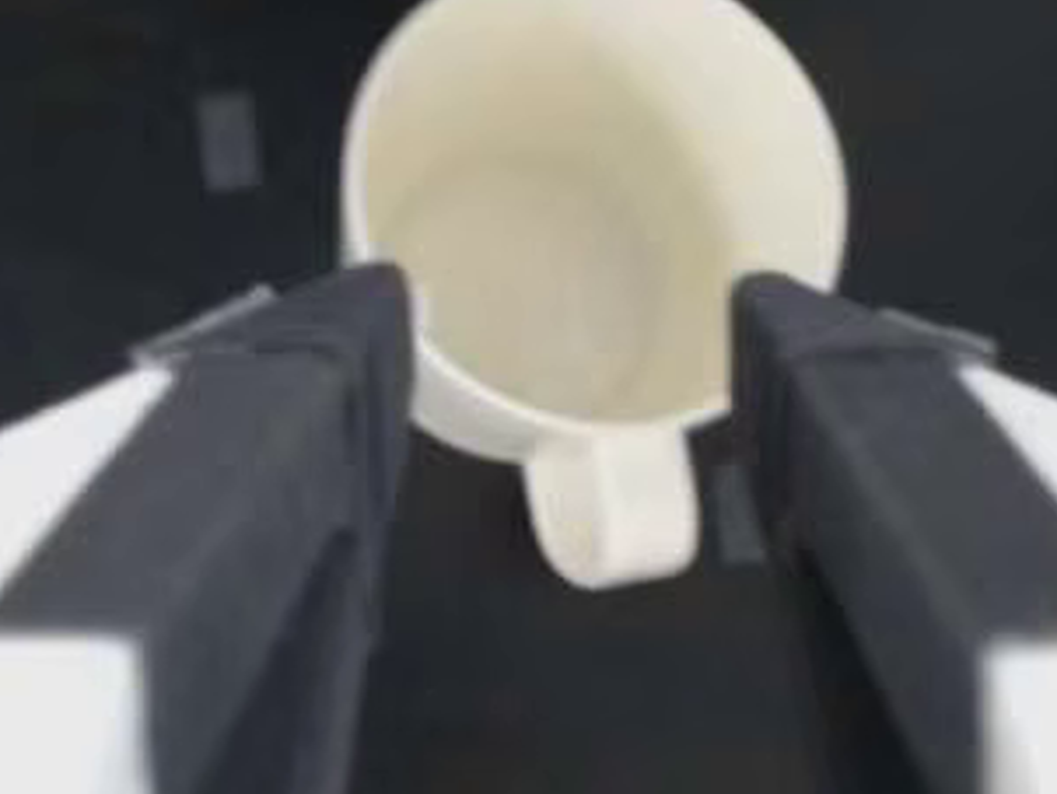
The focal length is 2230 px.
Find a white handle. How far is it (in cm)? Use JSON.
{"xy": [610, 498], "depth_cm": 34.7}
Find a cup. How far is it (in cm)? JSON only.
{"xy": [586, 141], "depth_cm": 42.6}
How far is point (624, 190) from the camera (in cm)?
43.3
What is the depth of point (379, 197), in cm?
40.6
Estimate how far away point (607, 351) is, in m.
0.428
